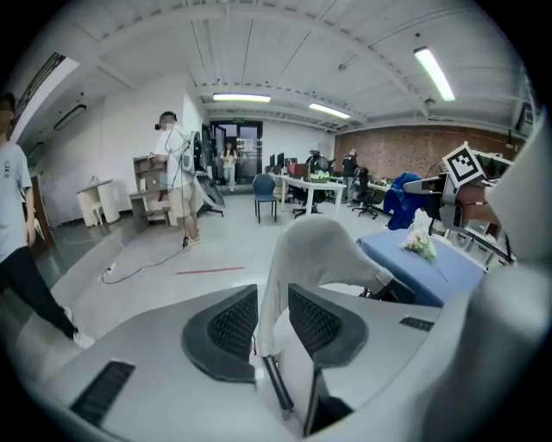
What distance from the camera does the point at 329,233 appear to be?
41.9 cm

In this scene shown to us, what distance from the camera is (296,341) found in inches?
26.02

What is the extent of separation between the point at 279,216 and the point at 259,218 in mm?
533

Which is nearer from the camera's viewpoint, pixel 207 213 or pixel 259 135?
pixel 207 213

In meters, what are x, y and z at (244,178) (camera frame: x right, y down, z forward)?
(-1.051, -1.628, 4.698)

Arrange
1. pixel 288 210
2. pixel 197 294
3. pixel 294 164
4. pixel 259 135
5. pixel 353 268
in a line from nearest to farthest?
pixel 353 268 < pixel 197 294 < pixel 294 164 < pixel 288 210 < pixel 259 135

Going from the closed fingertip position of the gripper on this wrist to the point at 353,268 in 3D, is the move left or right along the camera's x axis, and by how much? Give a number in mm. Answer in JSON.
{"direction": "right", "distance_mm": 302}

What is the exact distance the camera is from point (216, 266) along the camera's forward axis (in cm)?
130.7

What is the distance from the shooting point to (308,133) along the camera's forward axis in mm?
4450

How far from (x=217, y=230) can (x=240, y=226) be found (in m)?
0.379

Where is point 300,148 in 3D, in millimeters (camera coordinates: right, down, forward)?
(1101, -2841, 4636)

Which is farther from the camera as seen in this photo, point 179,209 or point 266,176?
point 266,176

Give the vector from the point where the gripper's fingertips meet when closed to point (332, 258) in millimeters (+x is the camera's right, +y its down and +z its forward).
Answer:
(211, 82, 329)

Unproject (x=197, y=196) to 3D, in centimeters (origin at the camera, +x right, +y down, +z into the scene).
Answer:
(-164.4, -55.4, 261.7)

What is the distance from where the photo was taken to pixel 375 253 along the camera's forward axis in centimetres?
45.8

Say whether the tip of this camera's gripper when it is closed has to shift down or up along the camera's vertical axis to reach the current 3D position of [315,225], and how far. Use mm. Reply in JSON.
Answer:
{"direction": "up", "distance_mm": 39}

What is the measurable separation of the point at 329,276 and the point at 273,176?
3287 mm

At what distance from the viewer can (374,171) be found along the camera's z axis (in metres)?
3.295

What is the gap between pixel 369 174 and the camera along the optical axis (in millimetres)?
3485

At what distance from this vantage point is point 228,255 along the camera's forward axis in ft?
4.907

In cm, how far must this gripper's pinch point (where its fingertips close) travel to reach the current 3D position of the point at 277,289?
24.2

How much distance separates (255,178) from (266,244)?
131.5 centimetres

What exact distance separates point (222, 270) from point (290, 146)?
15.936 ft

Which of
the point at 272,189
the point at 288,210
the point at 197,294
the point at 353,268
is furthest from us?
the point at 288,210

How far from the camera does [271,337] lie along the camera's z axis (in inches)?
9.37

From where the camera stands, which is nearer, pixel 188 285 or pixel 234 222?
pixel 188 285

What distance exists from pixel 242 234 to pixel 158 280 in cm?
125.5
